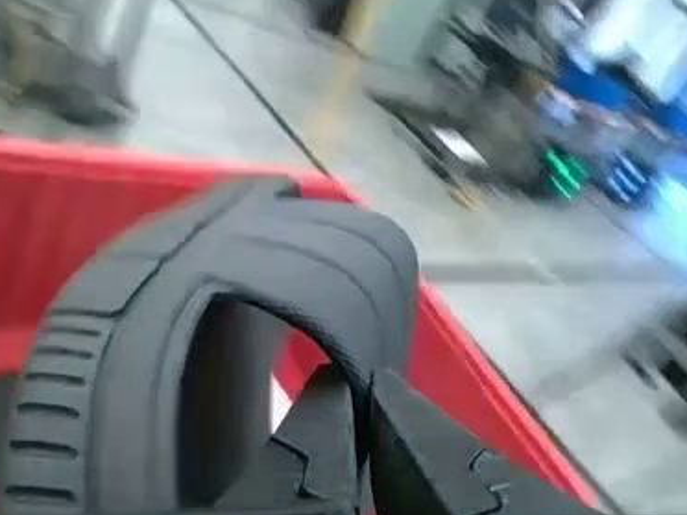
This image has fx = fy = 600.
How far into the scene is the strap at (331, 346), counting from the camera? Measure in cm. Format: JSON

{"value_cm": 10}

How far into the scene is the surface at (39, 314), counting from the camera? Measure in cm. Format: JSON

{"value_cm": 55}

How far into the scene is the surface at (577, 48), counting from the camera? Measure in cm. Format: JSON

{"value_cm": 436}

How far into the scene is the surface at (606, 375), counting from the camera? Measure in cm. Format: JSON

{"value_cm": 317}

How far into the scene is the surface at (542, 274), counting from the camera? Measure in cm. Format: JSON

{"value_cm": 386}

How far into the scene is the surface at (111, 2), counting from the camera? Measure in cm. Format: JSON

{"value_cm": 296}

